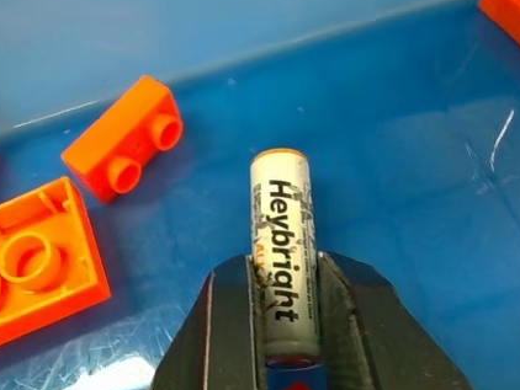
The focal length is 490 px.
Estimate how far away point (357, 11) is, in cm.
14.6
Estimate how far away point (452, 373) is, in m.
0.07
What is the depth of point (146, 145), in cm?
13.5
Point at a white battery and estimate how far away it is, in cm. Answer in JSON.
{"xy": [284, 250], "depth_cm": 9.9}
